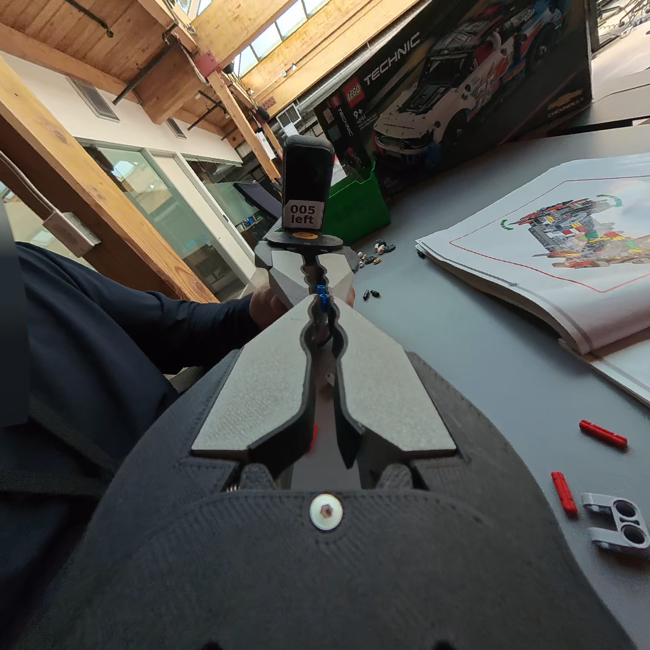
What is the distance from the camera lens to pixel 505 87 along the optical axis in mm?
485

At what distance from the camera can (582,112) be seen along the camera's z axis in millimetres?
444

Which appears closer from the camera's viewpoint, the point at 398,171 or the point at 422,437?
the point at 422,437

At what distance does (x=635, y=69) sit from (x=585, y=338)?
13.856 feet

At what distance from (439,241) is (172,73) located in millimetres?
5915

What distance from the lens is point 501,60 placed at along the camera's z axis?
0.467 metres

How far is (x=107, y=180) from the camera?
2.941 ft

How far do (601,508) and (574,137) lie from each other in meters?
0.503

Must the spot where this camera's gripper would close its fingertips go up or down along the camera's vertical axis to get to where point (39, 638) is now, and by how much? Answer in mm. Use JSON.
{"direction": "down", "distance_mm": 59}

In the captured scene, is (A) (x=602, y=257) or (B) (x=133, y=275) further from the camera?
(B) (x=133, y=275)

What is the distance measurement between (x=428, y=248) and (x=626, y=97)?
0.403 metres

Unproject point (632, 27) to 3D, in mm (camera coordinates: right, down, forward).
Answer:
(3881, -3745, 3438)

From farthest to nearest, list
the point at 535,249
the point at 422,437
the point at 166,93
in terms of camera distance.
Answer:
1. the point at 166,93
2. the point at 535,249
3. the point at 422,437

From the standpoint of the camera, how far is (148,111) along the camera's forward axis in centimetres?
441.8

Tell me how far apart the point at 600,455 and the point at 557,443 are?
14 mm

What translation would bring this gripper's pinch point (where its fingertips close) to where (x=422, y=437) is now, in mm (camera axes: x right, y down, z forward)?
(24, 42, -85)

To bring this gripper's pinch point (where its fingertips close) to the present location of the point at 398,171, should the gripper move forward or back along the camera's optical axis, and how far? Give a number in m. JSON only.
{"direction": "forward", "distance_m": 0.499}

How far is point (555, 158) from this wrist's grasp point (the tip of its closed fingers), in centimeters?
43.2

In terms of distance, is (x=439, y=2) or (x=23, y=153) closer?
(x=439, y=2)

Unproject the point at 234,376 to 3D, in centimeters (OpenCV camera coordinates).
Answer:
(-2.8, 1.6, 8.5)

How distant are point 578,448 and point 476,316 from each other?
11.8 centimetres

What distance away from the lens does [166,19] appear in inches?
130.25

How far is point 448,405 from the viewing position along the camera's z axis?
0.076 metres

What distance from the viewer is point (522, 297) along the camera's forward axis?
17.9cm

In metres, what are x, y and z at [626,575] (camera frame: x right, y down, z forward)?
(0.103, 0.085, 0.093)

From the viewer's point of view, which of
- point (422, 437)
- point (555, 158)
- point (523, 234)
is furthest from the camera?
point (555, 158)

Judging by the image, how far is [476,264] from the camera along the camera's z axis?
9.73 inches
